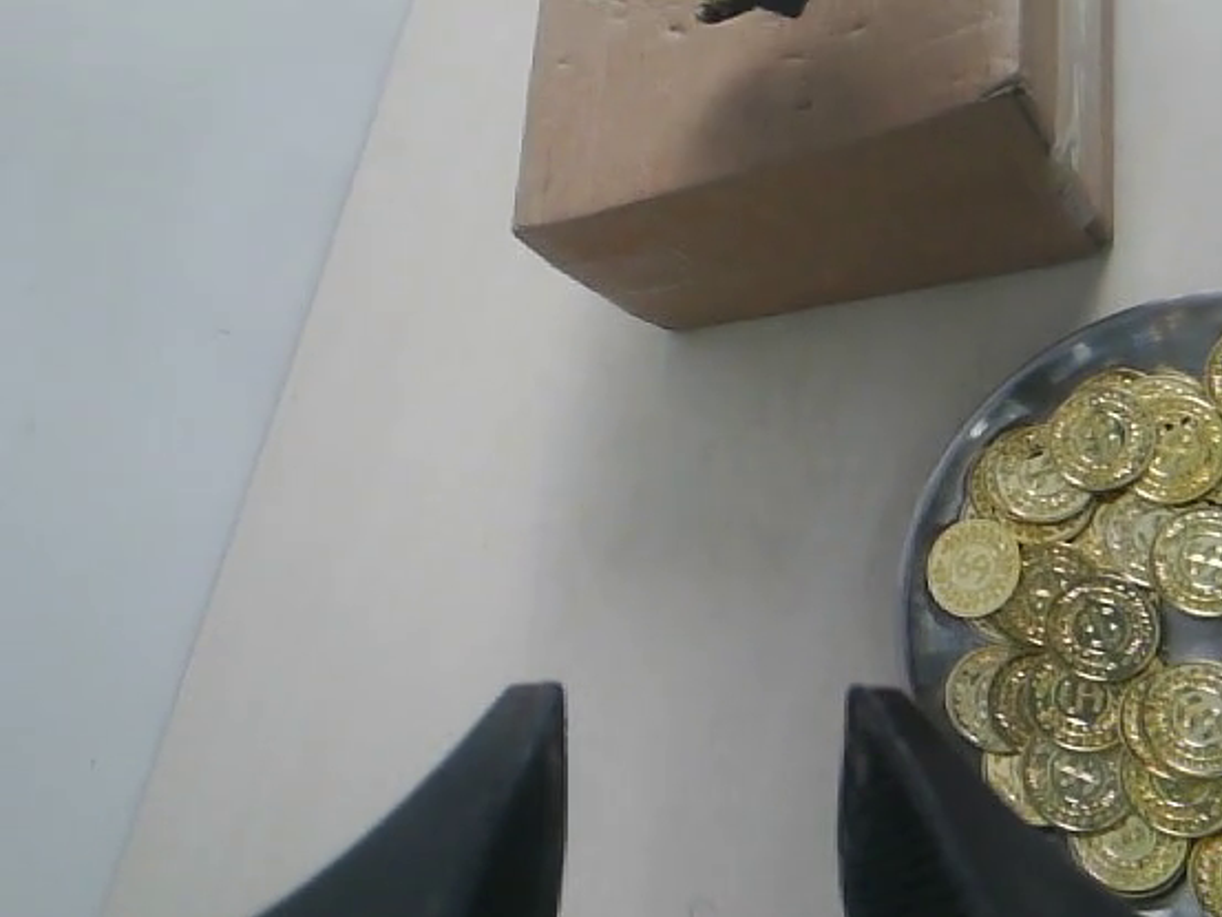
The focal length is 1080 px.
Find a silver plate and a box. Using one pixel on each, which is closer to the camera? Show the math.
Silver plate: at (940, 504), depth: about 38.0 cm
Box: at (794, 160), depth: about 34.0 cm
Comparison: 34.0 < 38.0
Closer to the camera: box
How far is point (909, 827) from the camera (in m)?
0.090
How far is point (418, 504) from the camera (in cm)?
56.6
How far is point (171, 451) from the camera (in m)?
0.621
